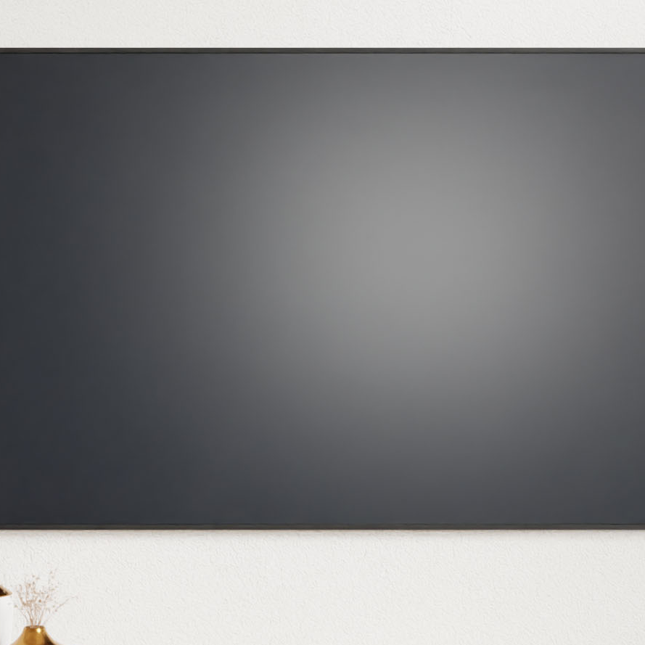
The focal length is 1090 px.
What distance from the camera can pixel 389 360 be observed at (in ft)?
6.66

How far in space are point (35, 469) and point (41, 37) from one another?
2.64 ft

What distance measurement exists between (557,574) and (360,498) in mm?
396

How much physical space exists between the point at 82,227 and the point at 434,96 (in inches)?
27.5

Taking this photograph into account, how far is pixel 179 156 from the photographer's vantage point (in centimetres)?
209

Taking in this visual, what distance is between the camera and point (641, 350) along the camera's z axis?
2.01 metres

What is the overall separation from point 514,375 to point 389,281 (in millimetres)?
292

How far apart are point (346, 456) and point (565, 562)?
0.46 metres

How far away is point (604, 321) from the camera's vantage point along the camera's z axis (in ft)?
6.63

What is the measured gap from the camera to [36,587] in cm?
201

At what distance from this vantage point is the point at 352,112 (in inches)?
82.1

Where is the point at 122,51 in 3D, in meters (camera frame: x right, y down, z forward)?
(-0.37, -0.49, 2.10)

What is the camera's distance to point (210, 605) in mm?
2006

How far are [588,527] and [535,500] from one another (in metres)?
0.11

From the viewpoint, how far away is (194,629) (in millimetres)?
2000

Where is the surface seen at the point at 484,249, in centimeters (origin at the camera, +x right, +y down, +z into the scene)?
(30, -13, 205)

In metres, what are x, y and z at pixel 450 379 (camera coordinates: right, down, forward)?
(0.24, 0.11, 2.02)

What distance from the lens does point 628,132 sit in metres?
2.06
